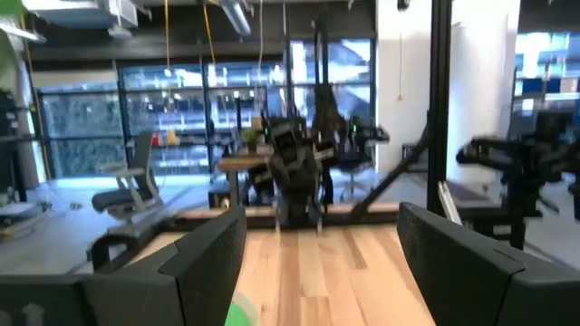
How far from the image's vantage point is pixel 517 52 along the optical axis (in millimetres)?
4105

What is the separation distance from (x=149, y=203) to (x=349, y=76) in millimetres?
3728

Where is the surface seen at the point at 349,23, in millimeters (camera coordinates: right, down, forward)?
(942, -2372, 4876)

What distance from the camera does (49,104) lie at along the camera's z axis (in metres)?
4.669

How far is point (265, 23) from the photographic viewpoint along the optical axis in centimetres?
465.3

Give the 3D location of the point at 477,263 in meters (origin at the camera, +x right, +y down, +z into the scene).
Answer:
(0.041, 0.022, 0.065)

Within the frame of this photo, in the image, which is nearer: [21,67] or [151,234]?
[151,234]

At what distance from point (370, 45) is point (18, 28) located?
17.535 ft

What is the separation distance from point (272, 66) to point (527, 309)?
498.2cm

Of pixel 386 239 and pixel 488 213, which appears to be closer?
pixel 386 239

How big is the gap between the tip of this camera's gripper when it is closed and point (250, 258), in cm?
54.9

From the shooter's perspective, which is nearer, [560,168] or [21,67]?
[560,168]

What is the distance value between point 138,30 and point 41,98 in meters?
1.919

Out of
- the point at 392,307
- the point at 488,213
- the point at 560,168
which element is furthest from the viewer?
the point at 488,213

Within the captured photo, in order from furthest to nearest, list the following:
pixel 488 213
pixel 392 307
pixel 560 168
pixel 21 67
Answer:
pixel 21 67 → pixel 488 213 → pixel 560 168 → pixel 392 307

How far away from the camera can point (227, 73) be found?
186.57 inches

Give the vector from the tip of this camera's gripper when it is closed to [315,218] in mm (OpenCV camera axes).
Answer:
(50, 119, 663)

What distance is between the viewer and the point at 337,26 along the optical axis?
16.019 feet

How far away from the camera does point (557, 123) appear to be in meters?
0.662

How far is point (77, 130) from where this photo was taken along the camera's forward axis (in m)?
4.759

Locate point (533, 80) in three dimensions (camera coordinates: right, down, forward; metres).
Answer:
(3.411, -1.221, 4.123)

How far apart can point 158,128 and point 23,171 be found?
191.2 cm

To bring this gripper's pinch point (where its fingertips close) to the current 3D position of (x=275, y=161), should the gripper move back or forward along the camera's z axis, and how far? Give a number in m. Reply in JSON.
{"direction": "forward", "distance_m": 0.479}

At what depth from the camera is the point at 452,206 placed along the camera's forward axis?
72.2 centimetres

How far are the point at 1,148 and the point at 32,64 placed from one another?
158.3cm

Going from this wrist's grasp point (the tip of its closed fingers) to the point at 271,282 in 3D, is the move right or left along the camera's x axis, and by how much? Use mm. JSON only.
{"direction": "left", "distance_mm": 48}

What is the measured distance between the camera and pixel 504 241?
766mm
